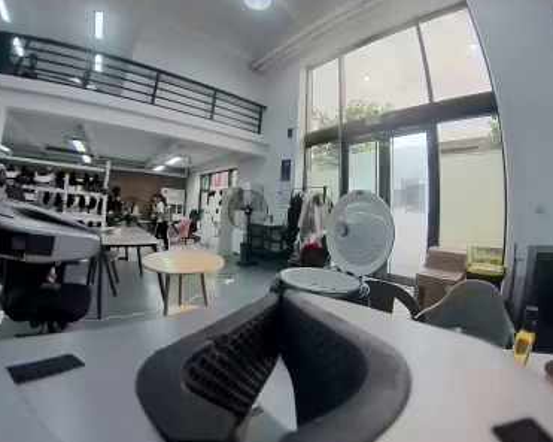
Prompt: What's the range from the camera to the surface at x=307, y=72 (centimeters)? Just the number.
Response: 588.7

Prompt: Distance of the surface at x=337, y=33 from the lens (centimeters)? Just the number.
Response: 452.4

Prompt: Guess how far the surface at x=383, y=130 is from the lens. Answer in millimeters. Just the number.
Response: 4159

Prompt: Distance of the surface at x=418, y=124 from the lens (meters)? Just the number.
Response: 3.598

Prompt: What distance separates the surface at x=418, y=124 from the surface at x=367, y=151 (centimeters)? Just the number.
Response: 122.9

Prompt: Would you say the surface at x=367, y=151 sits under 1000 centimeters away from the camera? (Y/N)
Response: Y

